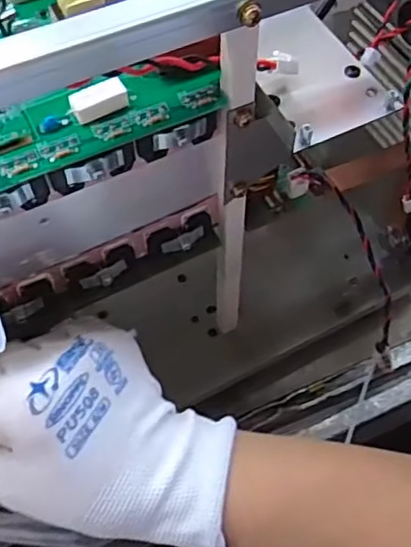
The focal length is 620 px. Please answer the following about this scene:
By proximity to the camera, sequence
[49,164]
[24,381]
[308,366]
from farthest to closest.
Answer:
[308,366] > [24,381] > [49,164]

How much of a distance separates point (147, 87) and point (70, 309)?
134 millimetres

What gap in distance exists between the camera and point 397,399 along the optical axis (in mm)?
453

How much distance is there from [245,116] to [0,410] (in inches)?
6.33

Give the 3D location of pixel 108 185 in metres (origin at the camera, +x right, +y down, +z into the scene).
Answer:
(-0.056, -0.051, 0.353)

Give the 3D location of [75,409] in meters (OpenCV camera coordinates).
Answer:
(-0.054, 0.056, 0.266)

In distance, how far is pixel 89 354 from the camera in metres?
0.279

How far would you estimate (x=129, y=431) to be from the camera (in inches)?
11.07

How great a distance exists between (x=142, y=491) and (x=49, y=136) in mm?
156

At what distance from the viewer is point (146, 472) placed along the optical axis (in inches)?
11.00

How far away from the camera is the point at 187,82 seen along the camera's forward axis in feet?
0.854

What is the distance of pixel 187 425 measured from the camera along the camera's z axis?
0.304m

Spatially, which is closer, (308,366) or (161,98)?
(161,98)

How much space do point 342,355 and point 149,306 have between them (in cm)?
14.9

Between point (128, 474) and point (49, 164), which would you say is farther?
point (128, 474)

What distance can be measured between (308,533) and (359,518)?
28mm

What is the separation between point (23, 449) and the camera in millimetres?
264

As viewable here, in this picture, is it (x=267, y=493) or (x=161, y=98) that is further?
(x=267, y=493)

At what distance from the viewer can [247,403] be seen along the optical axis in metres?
0.477

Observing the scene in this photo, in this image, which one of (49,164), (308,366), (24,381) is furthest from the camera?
(308,366)

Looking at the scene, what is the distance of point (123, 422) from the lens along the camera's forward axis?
11.04 inches

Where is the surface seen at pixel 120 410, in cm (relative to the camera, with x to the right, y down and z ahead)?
(-3.7, 6.0, 28.1)

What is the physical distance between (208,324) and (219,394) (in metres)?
0.052
